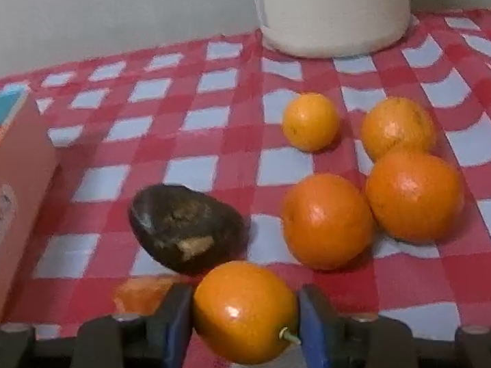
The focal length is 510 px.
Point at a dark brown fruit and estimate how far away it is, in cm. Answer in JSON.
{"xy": [191, 234], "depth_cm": 21.1}
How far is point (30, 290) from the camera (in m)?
0.231
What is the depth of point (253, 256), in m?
0.224
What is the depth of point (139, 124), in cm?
35.8
